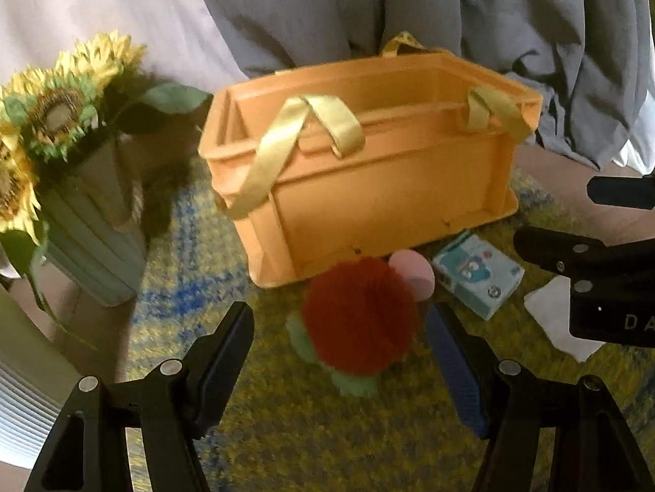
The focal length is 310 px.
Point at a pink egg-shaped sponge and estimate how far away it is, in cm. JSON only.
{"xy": [409, 264], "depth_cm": 23.7}
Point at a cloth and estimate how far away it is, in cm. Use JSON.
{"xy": [549, 303], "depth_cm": 21.5}
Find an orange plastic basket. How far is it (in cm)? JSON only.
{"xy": [423, 180], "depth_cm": 25.2}
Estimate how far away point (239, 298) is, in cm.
26.5
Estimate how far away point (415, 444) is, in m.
0.161
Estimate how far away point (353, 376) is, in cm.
18.9
